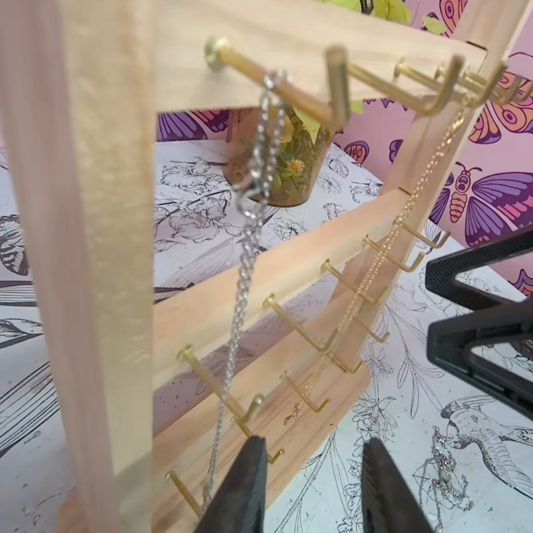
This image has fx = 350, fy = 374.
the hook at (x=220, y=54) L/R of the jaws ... Left.
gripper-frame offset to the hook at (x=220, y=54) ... 1.8 cm left / 9.0 cm up / 1.0 cm forward.
